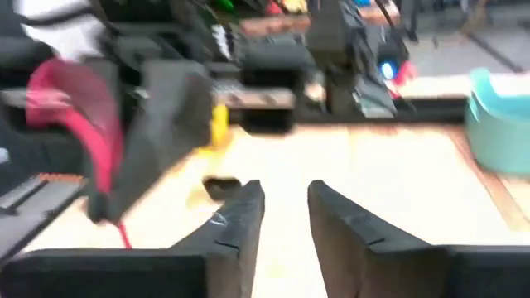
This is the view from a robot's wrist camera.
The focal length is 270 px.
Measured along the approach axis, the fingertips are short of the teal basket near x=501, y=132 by 6.9 in.
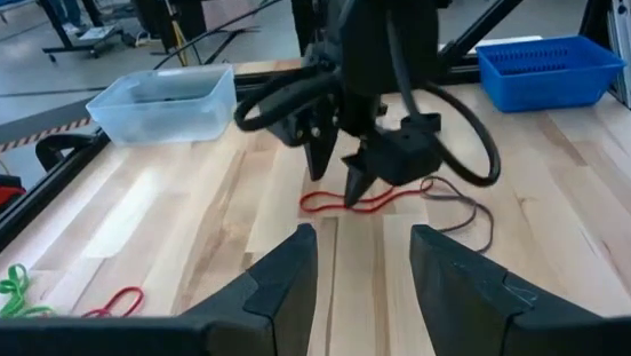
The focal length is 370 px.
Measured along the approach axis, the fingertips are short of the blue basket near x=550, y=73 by 14.5 in.
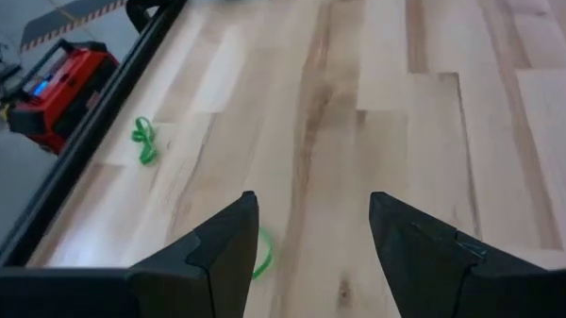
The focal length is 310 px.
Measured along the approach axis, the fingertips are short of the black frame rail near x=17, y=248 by 4.8 in.
